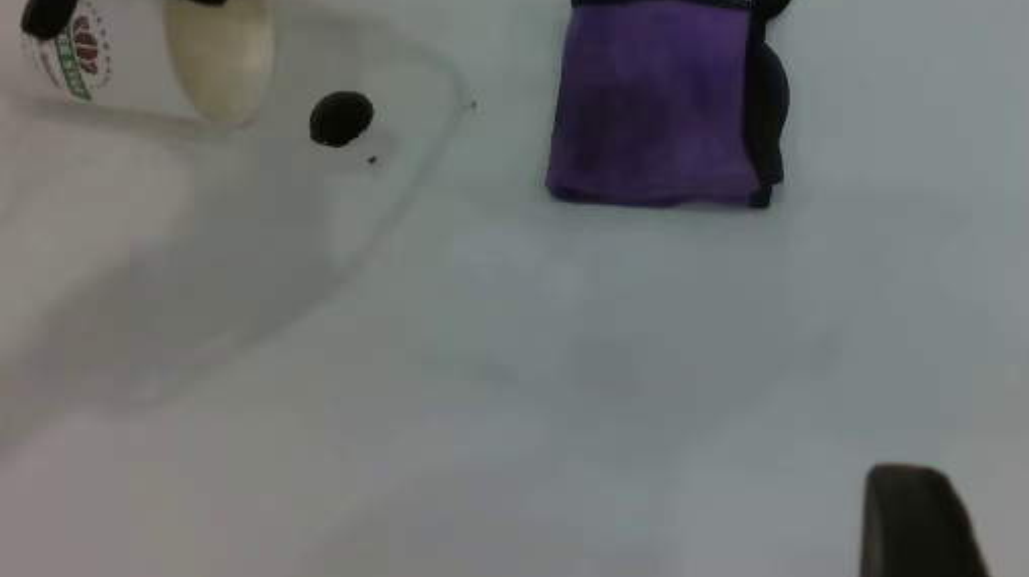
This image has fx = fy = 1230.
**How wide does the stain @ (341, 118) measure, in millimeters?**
Measured across, the stain @ (341, 118) comes to 30 millimeters.

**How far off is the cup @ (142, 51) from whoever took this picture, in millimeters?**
The cup @ (142, 51) has a depth from the camera of 573 millimeters.

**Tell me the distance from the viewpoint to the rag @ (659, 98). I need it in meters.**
The rag @ (659, 98) appears at a camera distance of 0.586 meters.

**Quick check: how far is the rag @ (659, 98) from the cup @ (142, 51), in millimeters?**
As the crow flies, the rag @ (659, 98) to the cup @ (142, 51) is 240 millimeters.

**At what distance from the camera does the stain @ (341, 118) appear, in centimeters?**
The stain @ (341, 118) lies at roughly 61.0 centimeters from the camera.

